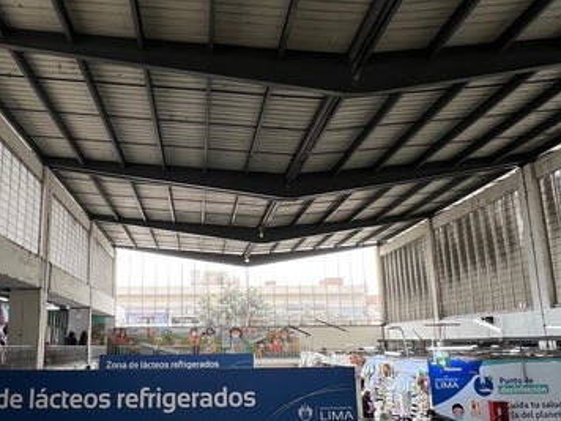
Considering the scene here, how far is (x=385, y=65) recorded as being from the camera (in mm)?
11505

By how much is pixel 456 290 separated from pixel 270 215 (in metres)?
8.67

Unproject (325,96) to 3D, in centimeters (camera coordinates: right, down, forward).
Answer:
(88, -230, 1264)

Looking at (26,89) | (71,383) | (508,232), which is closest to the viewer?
(71,383)

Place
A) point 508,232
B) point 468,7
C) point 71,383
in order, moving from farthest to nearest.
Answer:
point 508,232 → point 468,7 → point 71,383

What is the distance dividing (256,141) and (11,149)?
235 inches

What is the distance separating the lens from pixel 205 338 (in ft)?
105

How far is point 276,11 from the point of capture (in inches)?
382

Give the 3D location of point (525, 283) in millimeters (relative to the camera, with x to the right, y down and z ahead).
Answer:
(7745, 2323, 20931)

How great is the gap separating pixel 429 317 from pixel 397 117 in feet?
55.6

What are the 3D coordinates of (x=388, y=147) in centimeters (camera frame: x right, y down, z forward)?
(282, -169, 1693)

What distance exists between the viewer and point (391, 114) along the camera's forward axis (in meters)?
14.3

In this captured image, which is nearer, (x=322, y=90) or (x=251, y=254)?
(x=322, y=90)

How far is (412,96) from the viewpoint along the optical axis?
43.6ft

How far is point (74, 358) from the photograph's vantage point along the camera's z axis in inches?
837

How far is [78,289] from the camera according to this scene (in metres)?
21.8

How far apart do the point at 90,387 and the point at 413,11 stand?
25.7 ft

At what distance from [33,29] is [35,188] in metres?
7.14

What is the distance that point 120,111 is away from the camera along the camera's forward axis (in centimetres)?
1349

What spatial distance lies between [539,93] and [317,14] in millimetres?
6850

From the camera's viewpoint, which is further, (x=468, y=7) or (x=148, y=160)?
(x=148, y=160)

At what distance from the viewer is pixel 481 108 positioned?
14.5 meters

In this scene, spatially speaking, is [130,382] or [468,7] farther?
[468,7]
